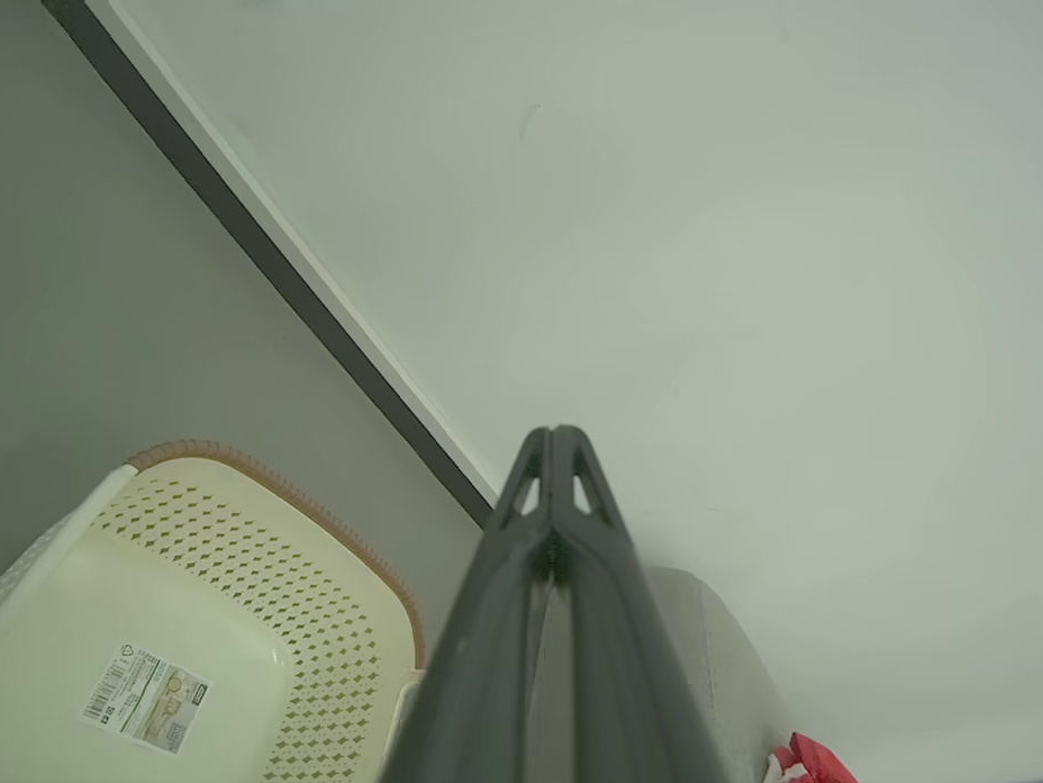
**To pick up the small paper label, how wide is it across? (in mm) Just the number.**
76

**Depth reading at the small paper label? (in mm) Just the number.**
401

